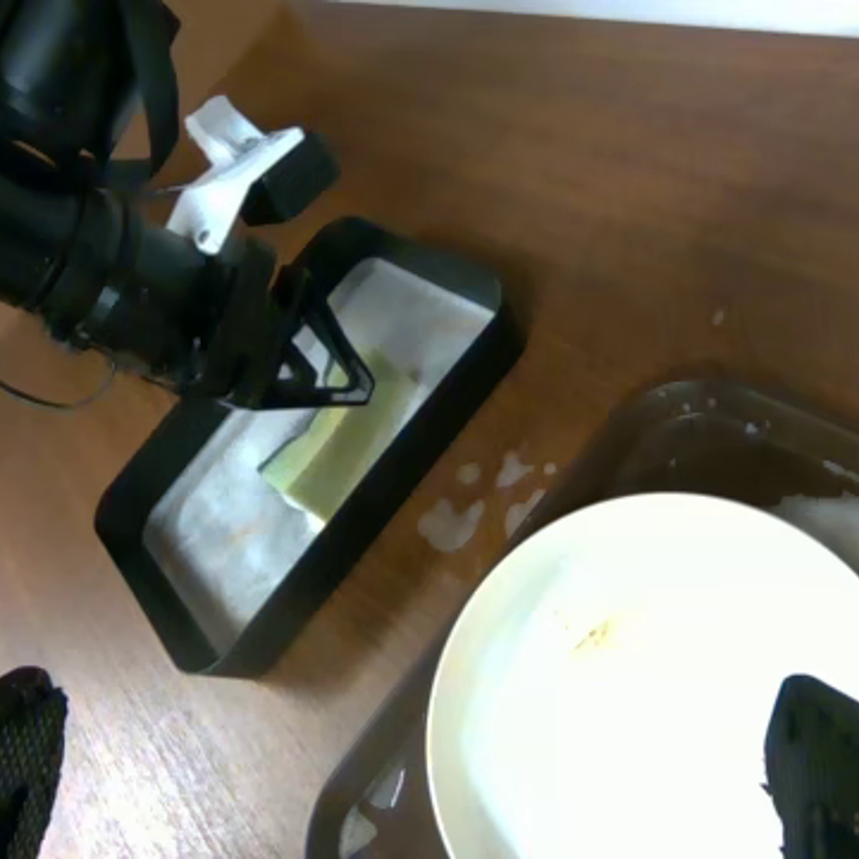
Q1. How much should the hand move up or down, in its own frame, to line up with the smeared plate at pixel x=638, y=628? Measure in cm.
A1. down: 14.2 centimetres

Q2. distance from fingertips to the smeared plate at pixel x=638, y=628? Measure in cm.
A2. 25.5 centimetres

